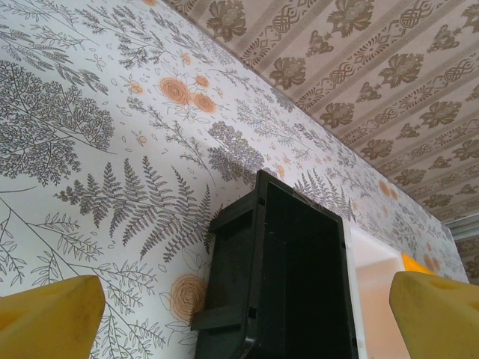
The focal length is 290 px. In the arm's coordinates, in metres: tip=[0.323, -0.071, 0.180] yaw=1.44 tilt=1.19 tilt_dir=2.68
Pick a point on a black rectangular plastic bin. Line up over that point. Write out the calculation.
Black rectangular plastic bin: pixel (278, 299)
Where the gripper would land: (97, 338)
Error right in the picture ≈ 0.173 m
Error up in the picture ≈ 0.049 m
Picture right, in the arm's axes = (cos(yaw), sin(yaw)) = (cos(1.44), sin(1.44)) = (0.130, 0.991)
Picture up, in the arm's axes = (-sin(yaw), cos(yaw)) = (-0.991, 0.130)
Move = error right · picture right + error up · picture up = 0.173 · (0.130, 0.991) + 0.049 · (-0.991, 0.130) = (-0.026, 0.178) m
New position = tip + move = (0.323, -0.071) + (-0.026, 0.178) = (0.297, 0.107) m
Distance to move = √((-0.026)² + 0.178²) = 0.180 m
Lined up before the move (within 0.02 m)? 0.180 ≥ 0.02, so no
